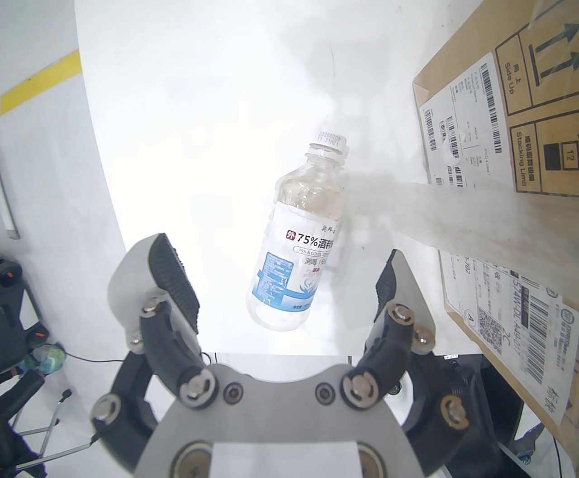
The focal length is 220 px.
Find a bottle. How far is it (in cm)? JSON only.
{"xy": [304, 218], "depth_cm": 16.8}
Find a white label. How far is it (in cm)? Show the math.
Position in the image: (298, 244)
Edges: (277, 309), (308, 212)
Span in pixels = √((308 - 277)² + (309 - 212)²) = 102 px
True span ≈ 8.7 cm
Depth = focal length · true span / span in pixels = 220 · 8.7 / 102 = 18.8 cm
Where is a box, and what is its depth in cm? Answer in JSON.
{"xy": [497, 97], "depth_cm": 9.3}
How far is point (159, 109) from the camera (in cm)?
22.6
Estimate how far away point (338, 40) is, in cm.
18.4
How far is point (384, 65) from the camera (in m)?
0.184
